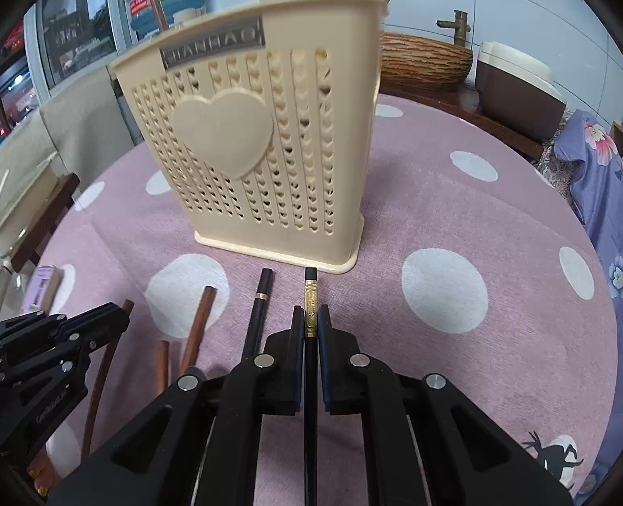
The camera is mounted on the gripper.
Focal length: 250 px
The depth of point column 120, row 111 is 0.613 m.
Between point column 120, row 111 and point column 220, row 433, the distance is 1.083 m.
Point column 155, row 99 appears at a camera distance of 0.088 m.
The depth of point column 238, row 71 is 0.073 m.
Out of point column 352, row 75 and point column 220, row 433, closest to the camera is point column 220, row 433.
